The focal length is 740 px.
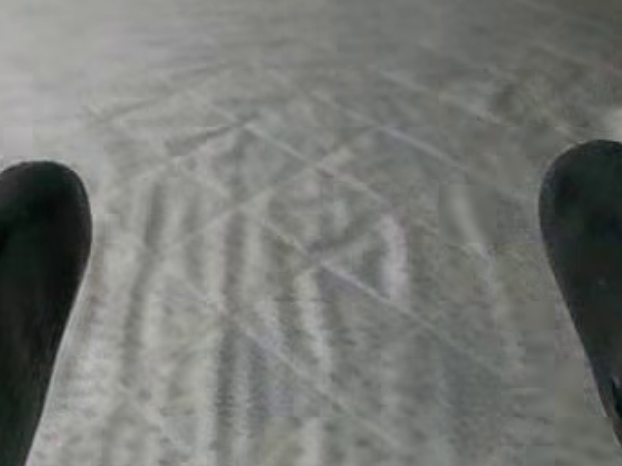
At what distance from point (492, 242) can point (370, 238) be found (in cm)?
10.1

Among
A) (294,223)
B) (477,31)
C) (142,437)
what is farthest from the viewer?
(477,31)

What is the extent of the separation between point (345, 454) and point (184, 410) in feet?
0.356

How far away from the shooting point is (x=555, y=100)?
2.585 ft

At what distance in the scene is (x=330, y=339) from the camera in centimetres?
54.8

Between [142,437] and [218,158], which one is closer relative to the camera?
[142,437]

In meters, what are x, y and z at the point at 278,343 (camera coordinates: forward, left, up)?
(0.543, 0.024, -0.078)

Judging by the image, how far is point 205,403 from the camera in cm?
50.3

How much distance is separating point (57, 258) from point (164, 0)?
0.912m

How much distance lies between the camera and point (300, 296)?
57.5cm

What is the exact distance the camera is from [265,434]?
0.490 metres

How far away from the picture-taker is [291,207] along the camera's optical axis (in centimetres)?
64.8

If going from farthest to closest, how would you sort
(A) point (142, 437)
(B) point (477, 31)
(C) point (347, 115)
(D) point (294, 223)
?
(B) point (477, 31)
(C) point (347, 115)
(D) point (294, 223)
(A) point (142, 437)

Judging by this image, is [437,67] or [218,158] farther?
[437,67]

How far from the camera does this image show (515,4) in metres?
0.949

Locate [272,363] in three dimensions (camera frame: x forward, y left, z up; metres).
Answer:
(0.529, 0.028, -0.090)

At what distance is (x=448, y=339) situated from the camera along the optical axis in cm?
55.3

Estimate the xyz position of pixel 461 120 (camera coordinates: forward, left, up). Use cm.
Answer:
(75.8, -15.3, 11.5)

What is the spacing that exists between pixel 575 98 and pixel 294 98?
0.299m

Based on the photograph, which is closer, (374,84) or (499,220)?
(499,220)

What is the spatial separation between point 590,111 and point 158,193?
0.451 meters

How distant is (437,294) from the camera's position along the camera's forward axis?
0.585m

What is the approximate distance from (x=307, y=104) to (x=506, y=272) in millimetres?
281
